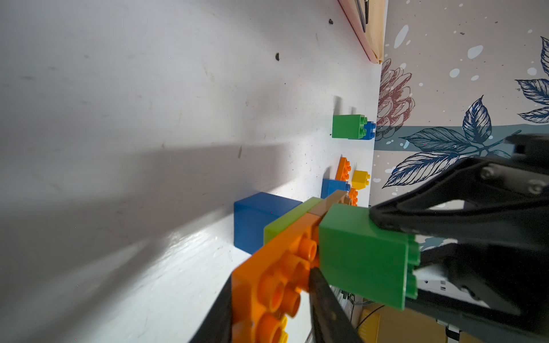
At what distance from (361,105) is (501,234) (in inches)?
15.61

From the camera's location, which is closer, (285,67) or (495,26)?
(285,67)

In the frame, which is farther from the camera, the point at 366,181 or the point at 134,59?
the point at 366,181

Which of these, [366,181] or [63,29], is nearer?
[63,29]

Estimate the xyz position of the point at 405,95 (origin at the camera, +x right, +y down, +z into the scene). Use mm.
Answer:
(462, -236, 675)

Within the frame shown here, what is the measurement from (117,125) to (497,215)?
6.60 inches

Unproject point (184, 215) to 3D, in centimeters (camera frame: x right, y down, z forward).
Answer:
(-4.8, 2.4, 10.4)

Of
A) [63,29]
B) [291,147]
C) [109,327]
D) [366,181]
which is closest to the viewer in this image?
[63,29]

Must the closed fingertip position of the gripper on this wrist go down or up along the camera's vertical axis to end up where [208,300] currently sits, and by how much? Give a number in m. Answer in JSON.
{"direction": "down", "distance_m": 0.030}

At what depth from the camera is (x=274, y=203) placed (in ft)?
0.46

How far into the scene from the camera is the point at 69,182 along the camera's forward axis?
0.216 ft

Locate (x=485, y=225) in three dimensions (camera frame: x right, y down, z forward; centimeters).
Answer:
(9.8, 2.5, 8.9)

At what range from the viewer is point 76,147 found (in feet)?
0.22

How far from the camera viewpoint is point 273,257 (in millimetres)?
77

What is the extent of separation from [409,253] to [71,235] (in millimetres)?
136

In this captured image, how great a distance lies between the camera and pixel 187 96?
0.315 feet

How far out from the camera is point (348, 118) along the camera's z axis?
10.84 inches

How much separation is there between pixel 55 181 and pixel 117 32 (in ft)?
0.17

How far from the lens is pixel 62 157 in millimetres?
64

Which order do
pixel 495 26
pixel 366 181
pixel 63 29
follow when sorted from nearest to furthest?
pixel 63 29, pixel 366 181, pixel 495 26

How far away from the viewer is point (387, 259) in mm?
86

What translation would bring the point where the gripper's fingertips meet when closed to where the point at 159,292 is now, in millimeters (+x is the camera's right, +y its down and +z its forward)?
(-58, 9, 2)

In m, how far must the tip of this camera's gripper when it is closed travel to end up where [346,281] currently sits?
0.04

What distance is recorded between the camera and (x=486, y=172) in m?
0.10

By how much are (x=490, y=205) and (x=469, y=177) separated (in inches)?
0.62

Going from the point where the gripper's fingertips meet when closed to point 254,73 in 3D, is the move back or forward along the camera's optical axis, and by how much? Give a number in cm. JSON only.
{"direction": "forward", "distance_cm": 3.9}

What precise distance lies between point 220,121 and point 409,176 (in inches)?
31.51
